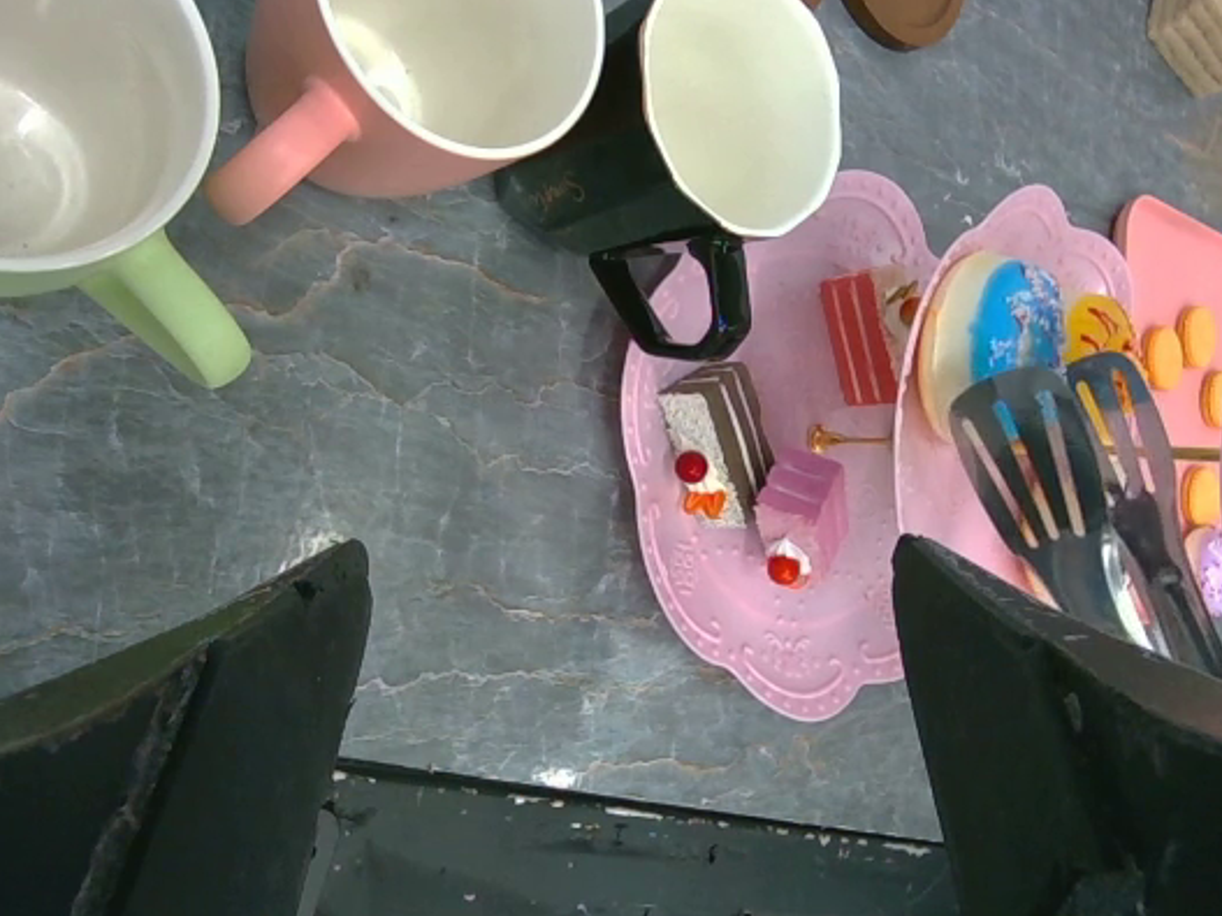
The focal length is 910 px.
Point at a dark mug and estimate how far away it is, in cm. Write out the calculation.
Position in the image: (706, 142)
Endpoints: (600, 285), (799, 0)
Size in pixels = √((799 - 600)² + (285 - 0)²) = 348 px
Real size ≈ 11.4 cm
Distance = focal length × real size / size in pixels = 910 × 11.4 / 348 = 29.8 cm
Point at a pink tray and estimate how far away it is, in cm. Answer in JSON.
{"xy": [808, 648], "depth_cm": 44.4}
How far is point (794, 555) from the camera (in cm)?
39.2
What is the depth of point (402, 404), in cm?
32.7
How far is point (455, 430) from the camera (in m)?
0.34
